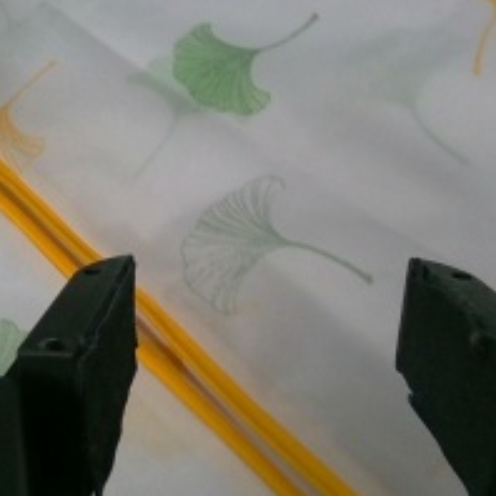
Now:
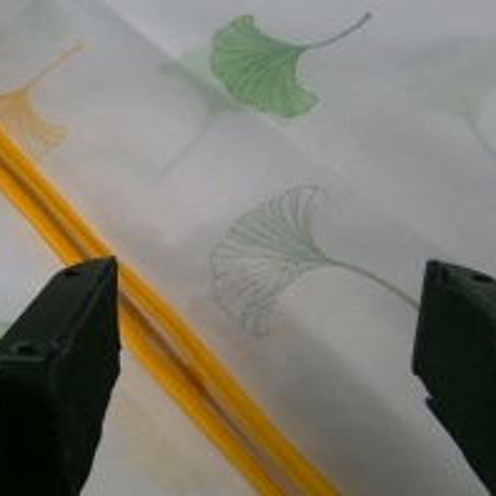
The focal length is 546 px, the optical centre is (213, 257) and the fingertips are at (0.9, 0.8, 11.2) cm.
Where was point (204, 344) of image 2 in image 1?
[179, 325]
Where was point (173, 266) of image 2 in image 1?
[149, 257]
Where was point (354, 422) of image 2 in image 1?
[314, 385]
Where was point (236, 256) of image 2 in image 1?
[204, 244]
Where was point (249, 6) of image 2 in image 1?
[206, 14]
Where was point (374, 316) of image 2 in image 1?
[327, 289]
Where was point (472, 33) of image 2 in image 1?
[409, 26]
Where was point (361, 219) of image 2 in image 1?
[314, 202]
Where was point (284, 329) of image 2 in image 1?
[250, 306]
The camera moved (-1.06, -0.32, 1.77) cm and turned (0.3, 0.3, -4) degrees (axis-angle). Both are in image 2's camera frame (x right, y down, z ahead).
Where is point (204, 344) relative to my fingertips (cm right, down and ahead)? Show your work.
In image 1: (179, 325)
Lens distortion: small
Corrected for the turn = (179, 325) rotated by (-0.3, -0.3, 4) degrees = (171, 325)
Parallax in x = 171 - 204 = -33 px
Pixels from centre = 171 - 213 = -42 px
Depth = (focal length * move right - pixels from centre * move ahead) / parallax = (546 * (-1.06) - (-42) * 1.77) / (-33) = (-578.76 - (-74.34)) / (-33) = -504.42 / (-33) = 15.3 cm
Right of the camera = (x - centre x) * depth / focal length = (204 - 213) * 15.3 / 546 = -0.3 cm
Down from the camera = (y - centre y) * depth / focal length = (344 - 257) * 15.3 / 546 = 2.4 cm
Offset = (right, down, depth) - fingertips = (-0.3, 2.4, 15.3) - (0.9, 0.8, 11.2) = (-1.2, 1.6, 4.1) cm
Would closing now pinch that exact spot? no
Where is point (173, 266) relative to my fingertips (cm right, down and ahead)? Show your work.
In image 1: (149, 257)
Lens distortion: small
Corrected for the turn = (149, 257) rotated by (-0.3, -0.3, 4) degrees = (146, 255)
Parallax in x = 146 - 173 = -27 px
Pixels from centre = 146 - 213 = -67 px
Depth = (focal length * move right - pixels from centre * move ahead) / parallax = (546 * (-1.06) - (-67) * 1.77) / (-27) = (-578.76 - (-118.59)) / (-27) = -460.17 / (-27) = 17.0 cm
Right of the camera = (x - centre x) * depth / focal length = (173 - 213) * 17.0 / 546 = -1.2 cm
Down from the camera = (y - centre y) * depth / focal length = (266 - 257) * 17.0 / 546 = 0.3 cm
Offset = (right, down, depth) - fingertips = (-1.2, 0.3, 17.0) - (0.9, 0.8, 11.2) = (-2.1, -0.5, 5.8) cm
Would closing now pinch that exact spot? no
